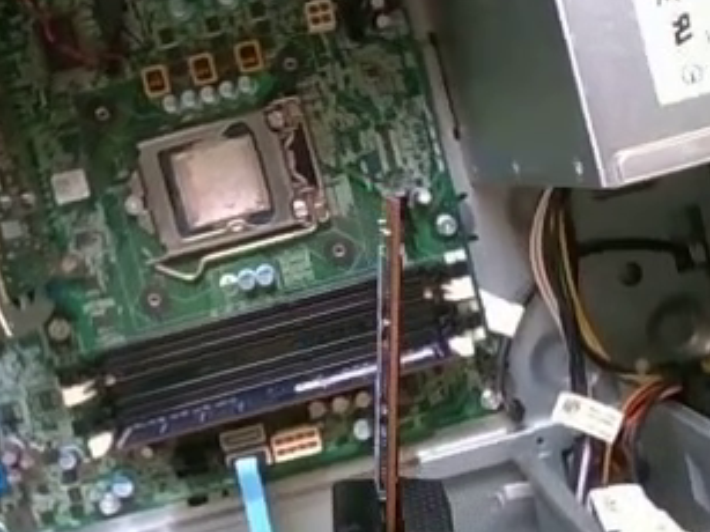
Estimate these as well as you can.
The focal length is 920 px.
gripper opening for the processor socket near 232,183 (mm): 67
